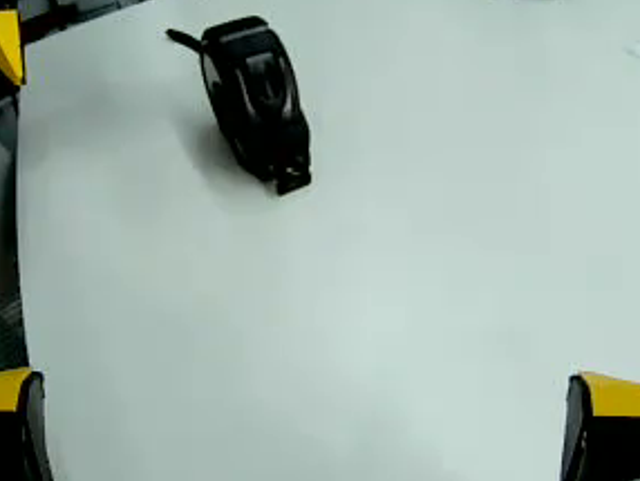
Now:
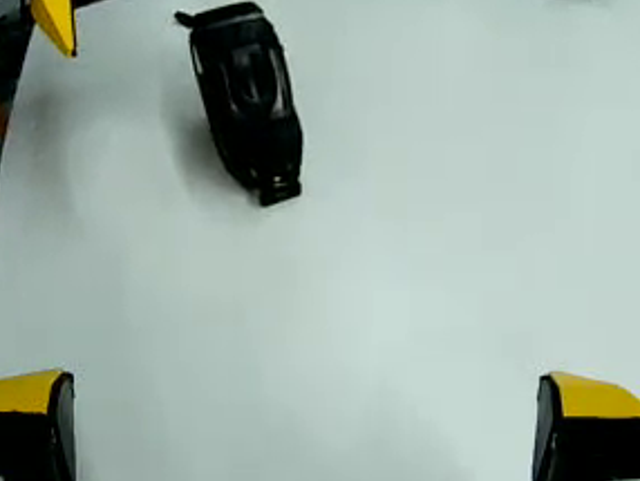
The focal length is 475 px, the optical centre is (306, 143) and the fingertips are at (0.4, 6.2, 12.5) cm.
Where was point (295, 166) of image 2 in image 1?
[305, 158]
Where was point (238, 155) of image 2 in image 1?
[253, 152]
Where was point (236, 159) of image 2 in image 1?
[251, 155]
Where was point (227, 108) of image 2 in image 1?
[243, 110]
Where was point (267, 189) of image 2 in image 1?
[283, 179]
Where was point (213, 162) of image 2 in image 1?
[226, 159]
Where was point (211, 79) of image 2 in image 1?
[227, 85]
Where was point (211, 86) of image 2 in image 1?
[226, 91]
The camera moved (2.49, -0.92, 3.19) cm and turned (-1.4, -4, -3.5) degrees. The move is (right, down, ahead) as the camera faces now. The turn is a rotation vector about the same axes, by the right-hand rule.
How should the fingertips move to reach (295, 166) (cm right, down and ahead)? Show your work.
Same point in image 1: (305, 158)
Lens distortion: small
With the camera's turn undone = (305, 158) rotated by (1.4, 4, 3.5) degrees = (338, 147)
Shift in x = 338 − 295 = 43 px
Pixels from centre = 338 − 306 = 32 px
Depth = (focal length × move right − pixels from centre × move ahead) ÷ shift = (475 × 2.49 − 32 × 3.19) ÷ 43 = (1182.75 − 102.08) ÷ 43 = 1080.67 ÷ 43 = 25.1 cm
Right of the camera = (x − centre x) × depth ÷ focal length = (295 − 306) × 25.1 ÷ 475 = -0.6 cm
Down from the camera = (y − centre y) × depth ÷ focal length = (166 − 143) × 25.1 ÷ 475 = 1.2 cm
Offset = (right, down, depth) − fingertips = (-0.6, 1.2, 25.1) − (0.4, 6.2, 12.5) = (-1.0, -5.0, 12.6) cm
Between the fingers? no
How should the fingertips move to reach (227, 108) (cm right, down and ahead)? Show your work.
Same point in image 1: (243, 110)
Lens distortion: small
With the camera's turn undone = (243, 110) rotated by (1.4, 4, 3.5) degrees = (279, 96)
Shift in x = 279 − 227 = 52 px
Pixels from centre = 279 − 306 = -27 px
Depth = (focal length × move right − pixels from centre × move ahead) ÷ shift = (475 × 2.49 − (-27) × 3.19) ÷ 52 = (1182.75 − (-86.13)) ÷ 52 = 1268.88 ÷ 52 = 24.4 cm
Right of the camera = (x − centre x) × depth ÷ focal length = (227 − 306) × 24.4 ÷ 475 = -4.1 cm
Down from the camera = (y − centre y) × depth ÷ focal length = (108 − 143) × 24.4 ÷ 475 = -1.8 cm
Offset = (right, down, depth) − fingertips = (-4.1, -1.8, 24.4) − (0.4, 6.2, 12.5) = (-4.5, -8.0, 11.9) cm
Between the fingers? no
